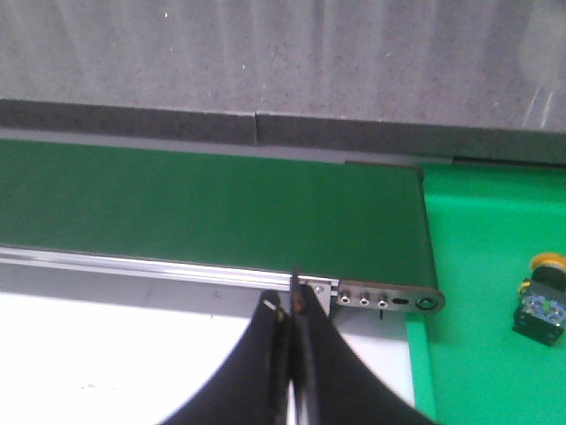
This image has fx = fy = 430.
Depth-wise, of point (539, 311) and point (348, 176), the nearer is point (539, 311).
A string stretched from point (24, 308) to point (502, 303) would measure 17.5 in.
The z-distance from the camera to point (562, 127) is 17.8 in.
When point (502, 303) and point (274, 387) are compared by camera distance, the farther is point (502, 303).
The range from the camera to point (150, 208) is 15.9 in.
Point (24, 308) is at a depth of 16.1 in.
